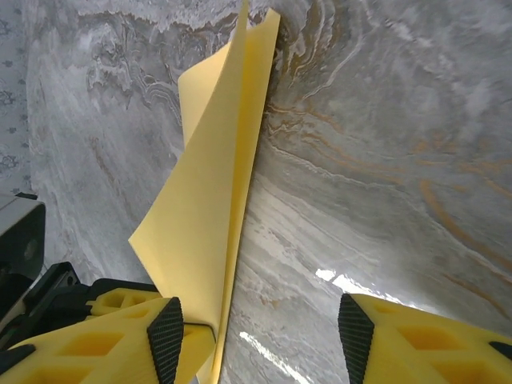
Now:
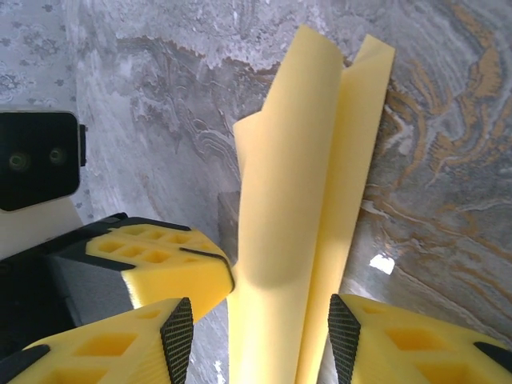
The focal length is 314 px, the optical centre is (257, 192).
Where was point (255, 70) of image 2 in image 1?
[193, 29]
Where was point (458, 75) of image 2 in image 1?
[302, 17]
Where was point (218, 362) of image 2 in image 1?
hidden
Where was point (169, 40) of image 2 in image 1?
[128, 13]
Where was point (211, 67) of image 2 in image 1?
[161, 31]
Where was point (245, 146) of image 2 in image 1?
[183, 87]
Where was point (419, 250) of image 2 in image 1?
[286, 131]
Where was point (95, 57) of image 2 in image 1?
[54, 35]
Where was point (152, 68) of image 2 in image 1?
[111, 38]
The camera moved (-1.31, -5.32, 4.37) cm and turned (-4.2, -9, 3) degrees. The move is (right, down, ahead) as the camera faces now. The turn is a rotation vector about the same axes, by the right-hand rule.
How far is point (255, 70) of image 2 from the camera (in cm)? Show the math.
Same point in image 1: (193, 29)
Lens distortion: small
Corrected for the turn = (193, 29) rotated by (4.2, 9, -3) degrees = (232, 5)
Parallax in y = 5 - 70 = -65 px
Pixels from centre = 5 - 192 = -187 px
Depth = (focal length × move down - pixels from centre × move ahead) / parallax = (314 × (-5.32) - (-187) × 4.37) / (-65) = (-1670.48 - (-817.19)) / (-65) = -853.29 / (-65) = 13.1 cm
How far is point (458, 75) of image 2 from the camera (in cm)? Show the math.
Same point in image 1: (302, 17)
Lens distortion: small
Corrected for the turn = (302, 17) rotated by (4.2, 9, -3) degrees = (347, -25)
Parallax in x = 347 - 458 = -111 px
Pixels from centre = 347 - 257 = 90 px
Depth = (focal length × move right - pixels from centre × move ahead) / parallax = (314 × (-1.31) - 90 × 4.37) / (-111) = (-411.34 - 393.3) / (-111) = -804.64 / (-111) = 7.2 cm
